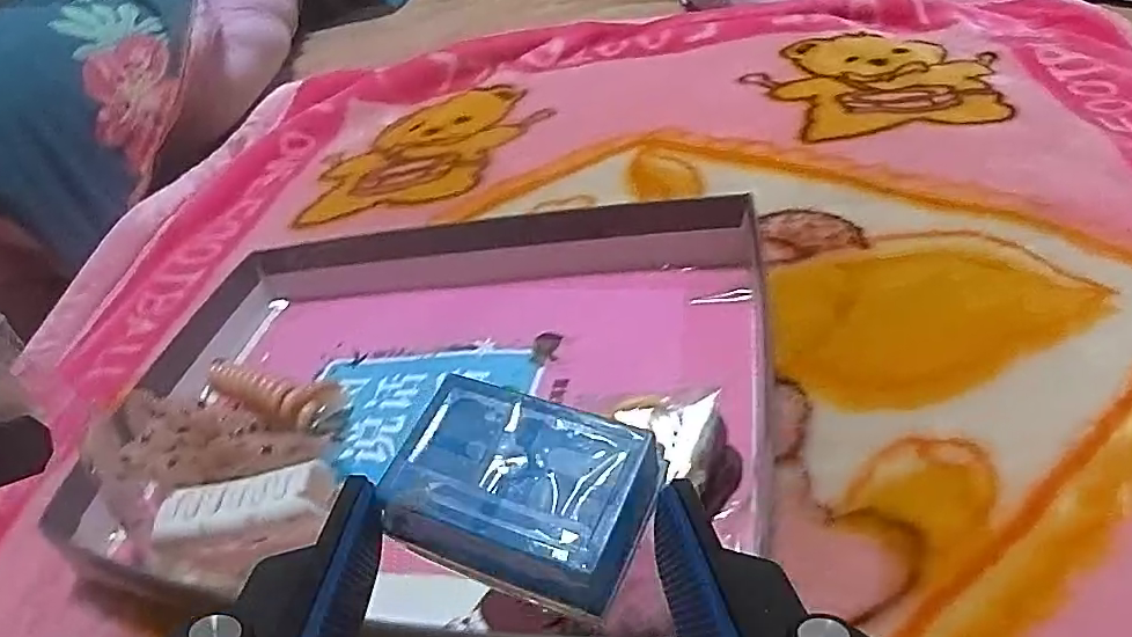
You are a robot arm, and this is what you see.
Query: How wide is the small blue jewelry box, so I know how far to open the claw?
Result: Looks like 1.7 inches.
